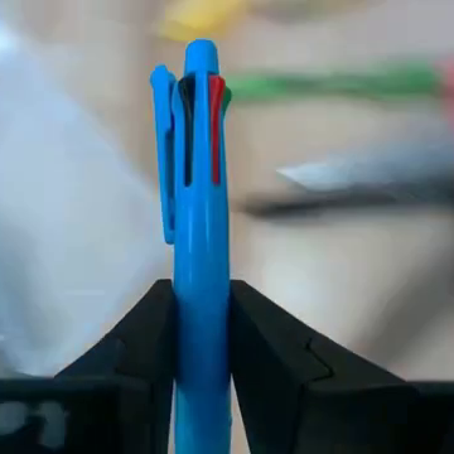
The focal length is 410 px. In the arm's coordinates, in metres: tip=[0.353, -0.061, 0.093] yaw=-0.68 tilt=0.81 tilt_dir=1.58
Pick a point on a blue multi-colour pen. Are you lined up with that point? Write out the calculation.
Blue multi-colour pen: pixel (198, 227)
Going straight down, the gripper lands at: (308, 314)
Gap right in the picture ≈ 0.009 m (measured in the arm's xy plane; from this camera angle, the point appears left of the landing spot)
Gap up in the picture ≈ 0.015 m
Picture right, in the arm's axes = (cos(yaw), sin(yaw)) = (cos(-0.68), sin(-0.68)) = (0.778, -0.629)
Picture up, in the arm's axes = (-sin(yaw), cos(yaw)) = (0.629, 0.778)
Move = gap right × picture right + gap up × picture up = 0.009 × (0.778, -0.629) + 0.015 × (0.629, 0.778) = (0.016, 0.006) m
Target = tip + move = (0.353, -0.061) + (0.016, 0.006) = (0.369, -0.055) m
Length of the move = √(0.016² + 0.006²) = 0.017 m
Lined up (within 0.02 m)? 0.017 < 0.02, so yes
